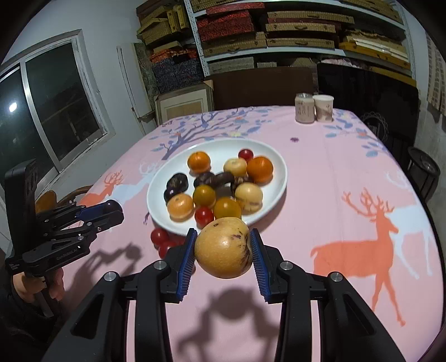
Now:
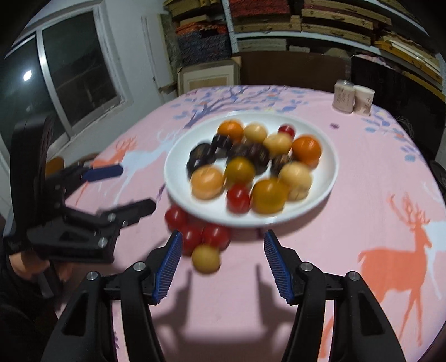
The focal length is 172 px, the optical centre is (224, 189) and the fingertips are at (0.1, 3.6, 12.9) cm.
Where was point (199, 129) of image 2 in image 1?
[174, 160]
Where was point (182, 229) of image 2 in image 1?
[163, 245]
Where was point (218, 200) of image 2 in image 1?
[190, 219]
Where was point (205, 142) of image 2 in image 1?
[179, 172]
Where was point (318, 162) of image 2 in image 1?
[272, 176]
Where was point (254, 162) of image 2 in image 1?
[214, 187]
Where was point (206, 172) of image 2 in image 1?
[179, 199]
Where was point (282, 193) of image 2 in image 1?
[237, 208]
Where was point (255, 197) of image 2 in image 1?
[215, 213]
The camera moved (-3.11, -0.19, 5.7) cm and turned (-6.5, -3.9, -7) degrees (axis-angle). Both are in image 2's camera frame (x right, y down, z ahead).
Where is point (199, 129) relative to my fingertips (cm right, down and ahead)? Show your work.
In image 1: (174, 160)
Lens distortion: small
Corrected for the turn = (174, 160) rotated by (6.5, 3.9, 7) degrees = (190, 135)
Parallax in x = 190 − 199 = -9 px, too small to triangulate
Depth ≈ 31.2 cm
Right of the camera ≈ -4.8 cm
Down from the camera ≈ -11.5 cm
Offset = (right, down, depth) − fingertips = (-4.8, -11.5, 31.2) − (0.1, 3.6, 12.9) = (-4.9, -15.1, 18.3) cm
Is that point where the fingertips would close? no
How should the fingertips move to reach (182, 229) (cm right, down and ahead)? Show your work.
In image 1: (163, 245)
Lens distortion: too large to triangulate
Depth ≈ 17.5 cm
Right of the camera ≈ -4.4 cm
Down from the camera ≈ 4.2 cm
Offset = (right, down, depth) − fingertips = (-4.4, 4.2, 17.5) − (0.1, 3.6, 12.9) = (-4.5, 0.6, 4.6) cm
Is that point where the fingertips would close? no
